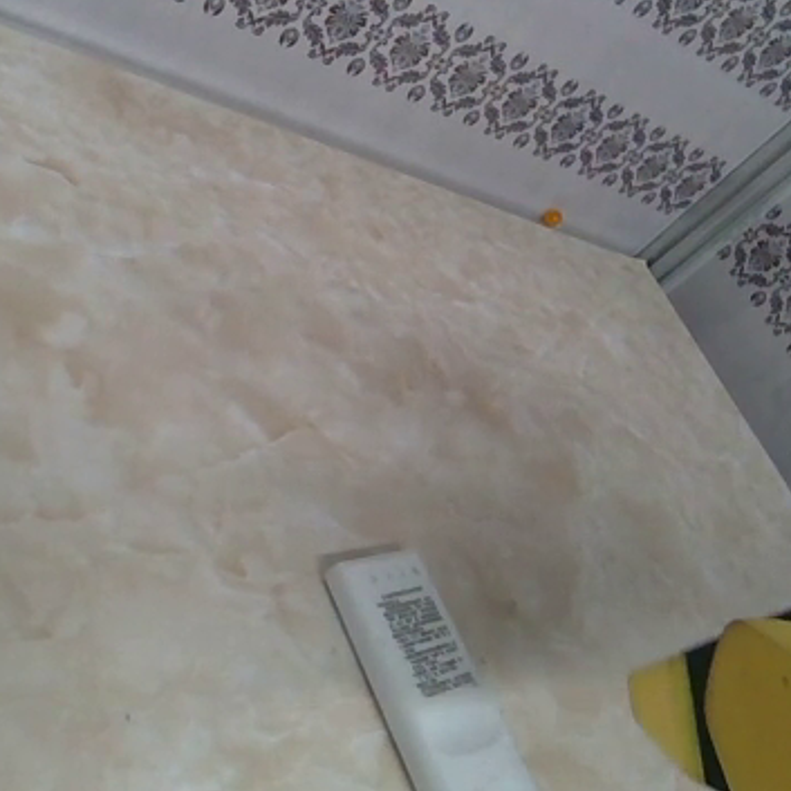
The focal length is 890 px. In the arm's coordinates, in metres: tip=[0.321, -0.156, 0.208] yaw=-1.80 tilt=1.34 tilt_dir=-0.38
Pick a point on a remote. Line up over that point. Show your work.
Remote: pixel (442, 700)
Where the gripper would land: below the picture
Gap right in the picture ≈ 0.184 m
Gap up in the picture ≈ 0.112 m
Picture right, in the arm's axes = (cos(yaw), sin(yaw)) = (cos(-1.80), sin(-1.80)) = (-0.227, -0.974)
Picture up, in the arm's axes = (-sin(yaw), cos(yaw)) = (0.974, -0.227)
Move = gap right · picture right + gap up · picture up = 0.184 · (-0.227, -0.974) + 0.112 · (0.974, -0.227) = (0.067, -0.205) m
Target = tip + move = (0.321, -0.156) + (0.067, -0.205) = (0.388, -0.361) m
Length of the move = √(0.067² + (-0.205)²) = 0.216 m
Lined up to begin with (within 0.02 m)? 0.216 ≥ 0.02, so no
